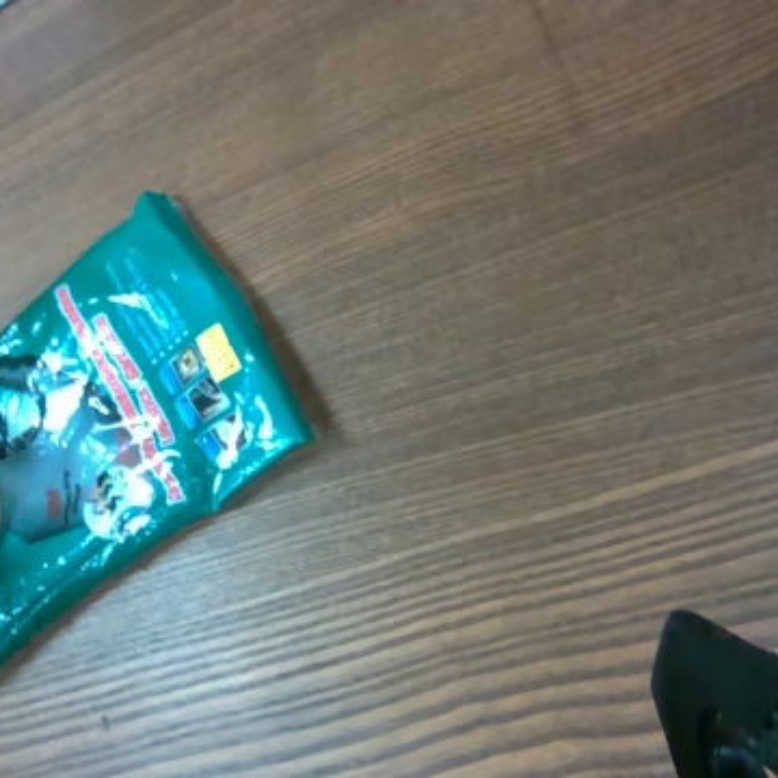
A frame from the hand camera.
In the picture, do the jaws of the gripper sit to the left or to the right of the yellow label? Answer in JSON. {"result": "right"}
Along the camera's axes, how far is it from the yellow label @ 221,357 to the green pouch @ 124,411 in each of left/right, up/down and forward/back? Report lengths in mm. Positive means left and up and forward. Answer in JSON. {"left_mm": 42, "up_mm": -22, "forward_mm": 13}
